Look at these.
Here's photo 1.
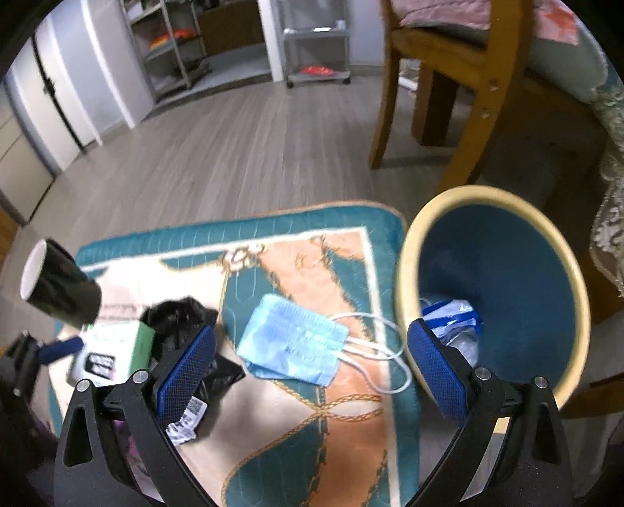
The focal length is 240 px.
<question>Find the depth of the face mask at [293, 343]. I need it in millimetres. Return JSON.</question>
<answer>{"estimate_mm": 171}</answer>
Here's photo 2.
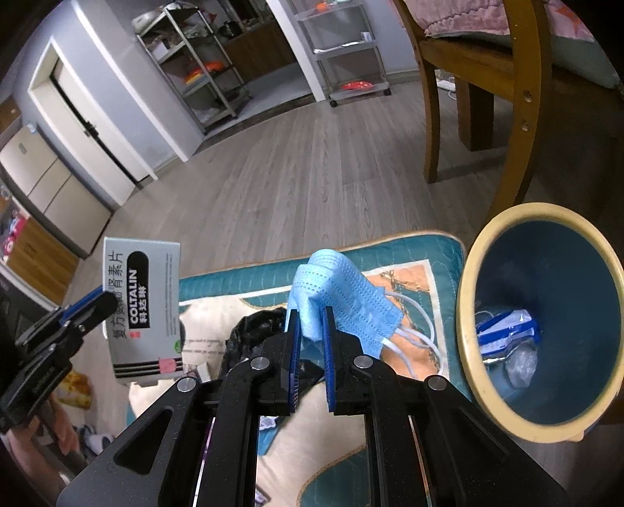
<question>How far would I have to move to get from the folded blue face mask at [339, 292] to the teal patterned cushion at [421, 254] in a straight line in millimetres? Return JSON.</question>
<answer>{"estimate_mm": 158}</answer>
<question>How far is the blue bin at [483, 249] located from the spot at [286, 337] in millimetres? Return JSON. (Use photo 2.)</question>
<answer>{"estimate_mm": 213}</answer>
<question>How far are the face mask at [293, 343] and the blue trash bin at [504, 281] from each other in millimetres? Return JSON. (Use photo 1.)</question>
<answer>{"estimate_mm": 334}</answer>
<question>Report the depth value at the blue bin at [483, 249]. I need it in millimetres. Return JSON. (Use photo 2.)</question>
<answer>{"estimate_mm": 197}</answer>
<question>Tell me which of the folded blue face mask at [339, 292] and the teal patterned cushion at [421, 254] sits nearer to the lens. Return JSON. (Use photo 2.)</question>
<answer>{"estimate": "folded blue face mask"}</answer>
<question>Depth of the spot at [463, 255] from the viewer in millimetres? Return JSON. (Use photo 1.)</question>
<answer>{"estimate_mm": 306}</answer>
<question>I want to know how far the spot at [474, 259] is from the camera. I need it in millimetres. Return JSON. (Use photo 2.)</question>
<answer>{"estimate_mm": 195}</answer>
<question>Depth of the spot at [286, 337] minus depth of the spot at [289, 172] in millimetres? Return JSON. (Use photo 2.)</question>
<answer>{"estimate_mm": -796}</answer>
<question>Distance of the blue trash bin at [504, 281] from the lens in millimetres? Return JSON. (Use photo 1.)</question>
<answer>{"estimate_mm": 287}</answer>
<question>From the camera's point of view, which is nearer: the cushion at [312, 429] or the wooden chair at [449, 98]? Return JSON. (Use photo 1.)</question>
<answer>{"estimate": "cushion"}</answer>
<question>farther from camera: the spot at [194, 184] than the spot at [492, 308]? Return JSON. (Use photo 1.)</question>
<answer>{"estimate": true}</answer>
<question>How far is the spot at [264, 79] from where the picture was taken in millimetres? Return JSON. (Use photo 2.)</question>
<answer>{"estimate_mm": 2530}</answer>
